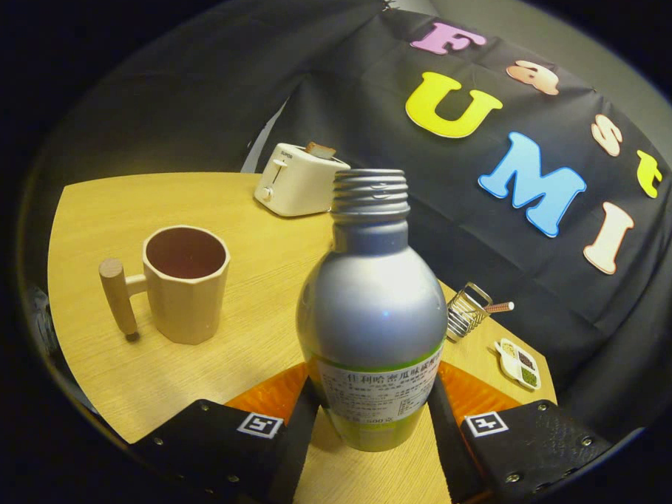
Operator: How far is the silver metal bottle at (372, 315) to point (425, 387)?
Robot: 5.6 centimetres
Operator: Guess how far the orange coaster at (278, 393) is from the lens.
Robot: 9.7 centimetres
Operator: From the camera, how far is point (566, 275)?
Robot: 49.9 centimetres
Operator: For this image, determine the depth of the silver metal bottle at (372, 315).
Robot: 7.2 centimetres
Operator: How far away from the viewer does point (550, 264) sit?
Robot: 53.4 centimetres
Operator: Can you tell how far point (194, 182) is from the camera?
Robot: 59.1 centimetres
Operator: For point (366, 355) and point (248, 140), whose distance to the camera is larger?
Robot: point (248, 140)
